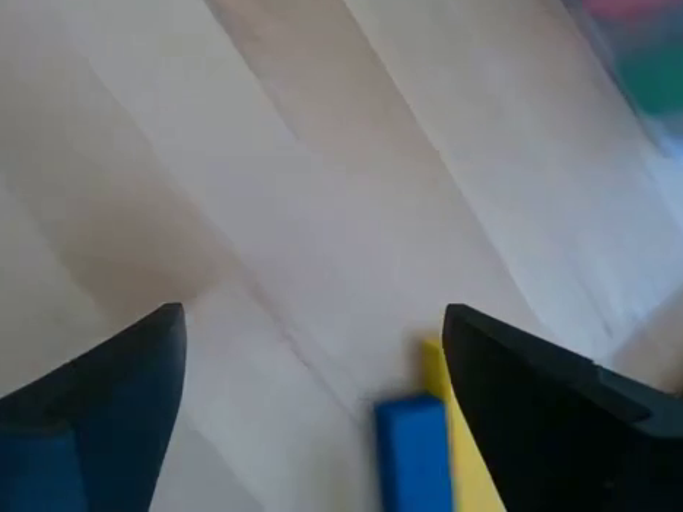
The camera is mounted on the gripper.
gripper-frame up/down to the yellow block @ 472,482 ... Down by 0.097 meters.
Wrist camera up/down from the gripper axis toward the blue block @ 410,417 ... Down.
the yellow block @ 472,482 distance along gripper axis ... 0.045 meters.
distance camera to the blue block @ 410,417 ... 0.176 meters.
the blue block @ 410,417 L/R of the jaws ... Right.
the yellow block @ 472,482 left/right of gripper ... Right.
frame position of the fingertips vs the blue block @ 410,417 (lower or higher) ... Higher.
